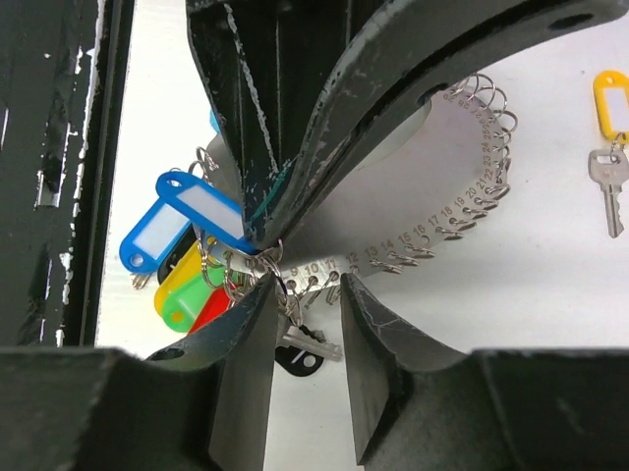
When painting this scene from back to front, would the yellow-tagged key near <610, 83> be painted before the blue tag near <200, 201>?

yes

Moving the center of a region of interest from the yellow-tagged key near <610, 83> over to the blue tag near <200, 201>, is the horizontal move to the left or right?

left

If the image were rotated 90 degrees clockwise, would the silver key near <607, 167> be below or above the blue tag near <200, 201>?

below

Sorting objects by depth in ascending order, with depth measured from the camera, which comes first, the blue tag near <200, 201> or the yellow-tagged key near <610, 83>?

the blue tag

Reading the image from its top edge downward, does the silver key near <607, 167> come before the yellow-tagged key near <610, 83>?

no

